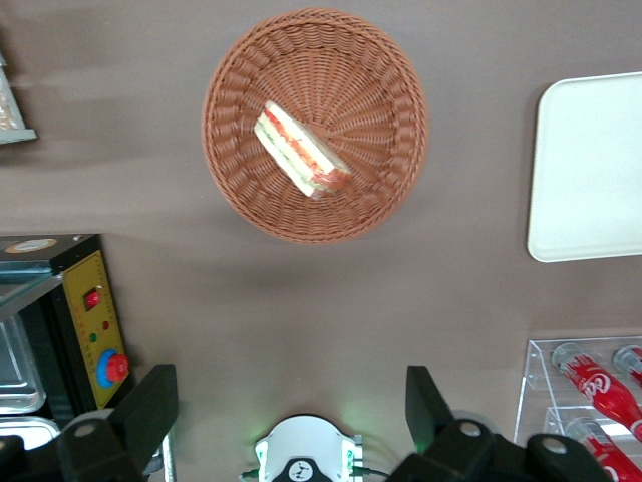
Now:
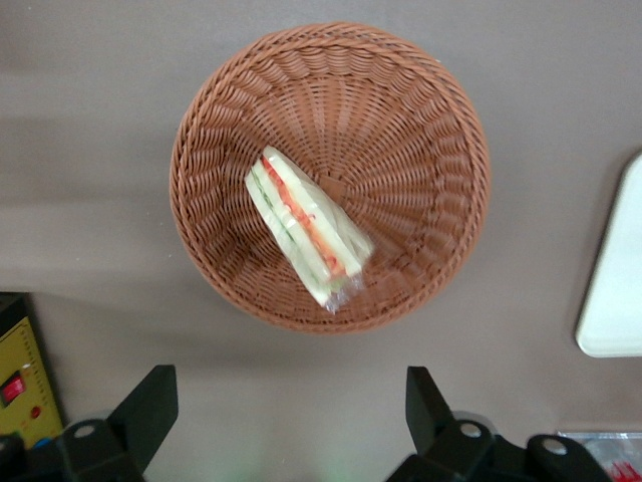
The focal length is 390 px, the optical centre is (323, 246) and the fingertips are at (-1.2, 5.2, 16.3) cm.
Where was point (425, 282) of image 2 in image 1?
[391, 196]
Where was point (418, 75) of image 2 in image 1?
[366, 38]
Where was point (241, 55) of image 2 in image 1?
[245, 36]
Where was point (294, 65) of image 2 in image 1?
[282, 42]
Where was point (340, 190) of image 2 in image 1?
[323, 131]
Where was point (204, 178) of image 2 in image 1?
[225, 128]
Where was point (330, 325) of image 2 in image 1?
[323, 236]
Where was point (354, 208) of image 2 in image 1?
[334, 145]
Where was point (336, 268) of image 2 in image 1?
[317, 168]
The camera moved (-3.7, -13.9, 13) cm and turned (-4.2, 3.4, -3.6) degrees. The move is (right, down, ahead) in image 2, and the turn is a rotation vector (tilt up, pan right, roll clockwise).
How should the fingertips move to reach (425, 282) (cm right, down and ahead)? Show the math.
Match in image 1: (391, 196)
Lens distortion: small
Without the rotation = (391, 196) rotated by (4.2, -3.4, 3.6) degrees = (372, 171)
Parallax in y = 171 - 282 = -111 px
Pixels from centre = 171 - 246 = -75 px
Depth = (focal length * move down - pixels from centre * move ahead) / parallax = (390 * (-13.9) - (-75) * 13) / (-111) = (-5421 - (-975)) / (-111) = -4446 / (-111) = 40.1 cm
Right of the camera = (x - centre x) * depth / focal length = (425 - 323) * 40.1 / 390 = 10.5 cm
Down from the camera = (y - centre y) * depth / focal length = (282 - 246) * 40.1 / 390 = 3.7 cm
From the fingertips = (right, down, depth) - fingertips = (10.5, 3.7, 40.1) - (-1.2, 5.2, 16.3) = (11.7, -1.5, 23.8) cm
If I closed now, would that point be between the fingertips? no
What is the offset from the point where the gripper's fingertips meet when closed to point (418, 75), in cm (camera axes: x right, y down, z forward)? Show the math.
Match in image 1: (366, 38)
Lens distortion: small
Without the rotation = (366, 38) rotated by (4.2, -3.4, 3.6) degrees = (358, 4)
Parallax in y = 4 - 75 = -71 px
Pixels from centre = 4 - 246 = -242 px
Depth = (focal length * move down - pixels from centre * move ahead) / parallax = (390 * (-13.9) - (-242) * 13) / (-71) = (-5421 - (-3146)) / (-71) = -2275 / (-71) = 32.0 cm
Right of the camera = (x - centre x) * depth / focal length = (418 - 323) * 32.0 / 390 = 7.8 cm
Down from the camera = (y - centre y) * depth / focal length = (75 - 246) * 32.0 / 390 = -14.0 cm
From the fingertips = (right, down, depth) - fingertips = (7.8, -14.0, 32.0) - (-1.2, 5.2, 16.3) = (9.0, -19.2, 15.7) cm
If I closed now, would that point be between the fingertips? no
